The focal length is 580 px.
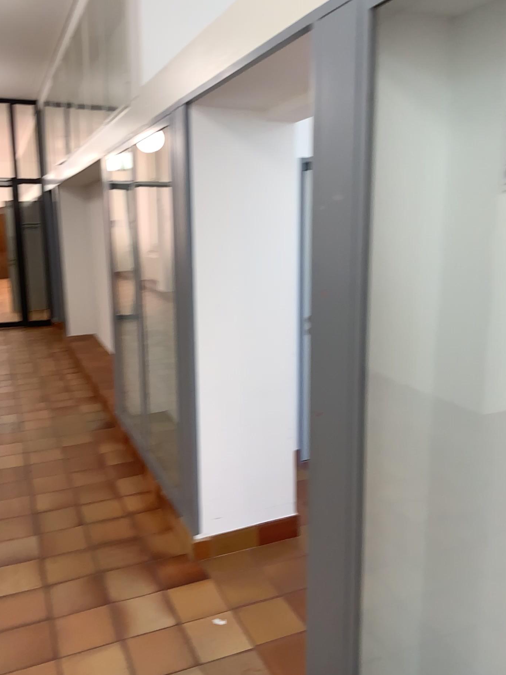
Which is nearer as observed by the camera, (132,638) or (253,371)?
(132,638)

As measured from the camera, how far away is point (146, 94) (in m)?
3.03

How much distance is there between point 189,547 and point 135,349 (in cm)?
174

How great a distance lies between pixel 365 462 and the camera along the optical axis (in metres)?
1.72

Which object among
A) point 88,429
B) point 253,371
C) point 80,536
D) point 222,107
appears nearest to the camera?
point 222,107

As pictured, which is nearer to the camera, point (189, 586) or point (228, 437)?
point (189, 586)

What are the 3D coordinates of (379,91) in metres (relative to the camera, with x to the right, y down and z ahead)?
(0.34, -0.65, 1.54)

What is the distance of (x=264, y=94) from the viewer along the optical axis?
2342 millimetres

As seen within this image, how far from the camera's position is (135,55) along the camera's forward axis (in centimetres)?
338

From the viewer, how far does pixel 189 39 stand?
309 cm

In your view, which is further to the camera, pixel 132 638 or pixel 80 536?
pixel 80 536

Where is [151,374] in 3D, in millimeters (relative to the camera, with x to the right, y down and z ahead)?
(-674, 246, 3885)

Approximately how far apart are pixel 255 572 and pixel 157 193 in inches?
105

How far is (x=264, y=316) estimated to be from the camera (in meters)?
2.85

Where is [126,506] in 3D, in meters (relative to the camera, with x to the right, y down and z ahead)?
(-0.74, 1.00, 3.46)

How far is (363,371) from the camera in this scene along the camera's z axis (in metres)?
1.62

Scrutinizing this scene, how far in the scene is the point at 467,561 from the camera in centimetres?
171

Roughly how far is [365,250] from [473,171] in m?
0.36

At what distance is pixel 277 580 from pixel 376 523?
115cm

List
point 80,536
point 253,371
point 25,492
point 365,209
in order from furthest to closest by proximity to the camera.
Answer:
1. point 25,492
2. point 80,536
3. point 253,371
4. point 365,209

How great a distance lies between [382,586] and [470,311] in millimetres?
907

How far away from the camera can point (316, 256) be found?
1548 millimetres

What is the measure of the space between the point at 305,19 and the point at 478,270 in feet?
2.66
